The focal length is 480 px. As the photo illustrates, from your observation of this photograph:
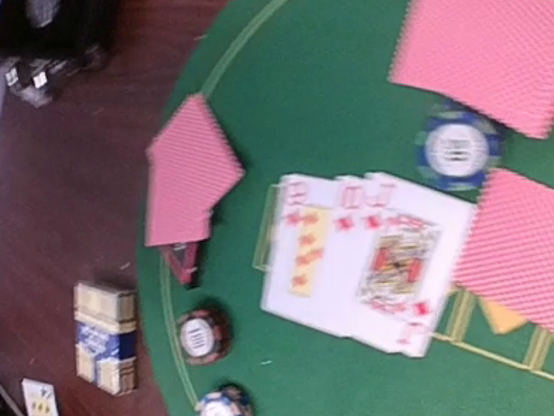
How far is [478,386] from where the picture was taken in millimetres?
226

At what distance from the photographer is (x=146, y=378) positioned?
0.382 metres

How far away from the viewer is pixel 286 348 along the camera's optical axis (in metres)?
0.297

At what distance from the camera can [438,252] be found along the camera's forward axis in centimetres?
24.3

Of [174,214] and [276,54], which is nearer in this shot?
[276,54]

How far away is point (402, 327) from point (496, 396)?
0.215 ft

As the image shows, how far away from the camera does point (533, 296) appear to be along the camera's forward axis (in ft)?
0.697

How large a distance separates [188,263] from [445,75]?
21.2cm

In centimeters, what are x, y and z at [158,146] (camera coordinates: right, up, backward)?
(-9.4, 4.9, -37.2)

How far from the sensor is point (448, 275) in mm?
239

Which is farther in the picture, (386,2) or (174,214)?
(174,214)

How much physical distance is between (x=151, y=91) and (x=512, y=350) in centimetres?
33.0

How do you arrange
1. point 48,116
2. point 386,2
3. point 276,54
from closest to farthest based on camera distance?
point 386,2, point 276,54, point 48,116

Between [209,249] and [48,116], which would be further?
[48,116]

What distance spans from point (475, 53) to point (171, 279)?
0.266m

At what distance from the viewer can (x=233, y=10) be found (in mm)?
336

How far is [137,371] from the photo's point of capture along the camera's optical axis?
0.390 meters

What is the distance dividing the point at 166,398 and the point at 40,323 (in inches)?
9.08

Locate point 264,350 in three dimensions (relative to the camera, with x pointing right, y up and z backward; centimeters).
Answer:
(-0.8, -9.4, -30.7)

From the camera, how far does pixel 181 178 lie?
0.348 meters

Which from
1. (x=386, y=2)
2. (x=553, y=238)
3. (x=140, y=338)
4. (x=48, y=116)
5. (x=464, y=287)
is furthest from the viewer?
(x=48, y=116)

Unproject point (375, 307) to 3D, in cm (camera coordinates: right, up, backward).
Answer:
(5.5, -5.6, -26.3)

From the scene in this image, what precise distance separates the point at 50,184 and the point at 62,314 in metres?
0.142
